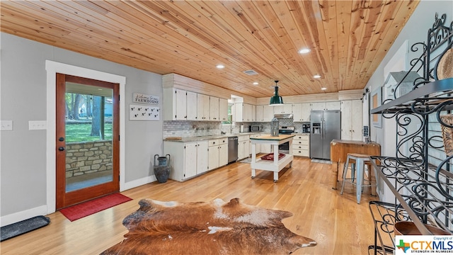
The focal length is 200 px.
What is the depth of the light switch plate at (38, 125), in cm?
273.1
